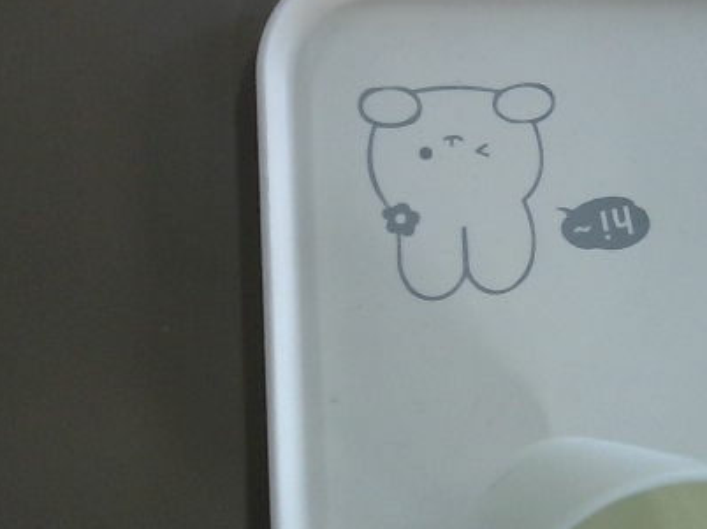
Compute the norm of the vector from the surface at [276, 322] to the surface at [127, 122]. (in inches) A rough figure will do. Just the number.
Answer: 3
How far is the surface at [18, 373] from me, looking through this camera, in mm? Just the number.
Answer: 226
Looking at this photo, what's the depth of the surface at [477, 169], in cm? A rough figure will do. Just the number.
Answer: 24
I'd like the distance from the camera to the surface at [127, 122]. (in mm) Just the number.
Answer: 229
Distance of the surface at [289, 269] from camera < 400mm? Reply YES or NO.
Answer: YES
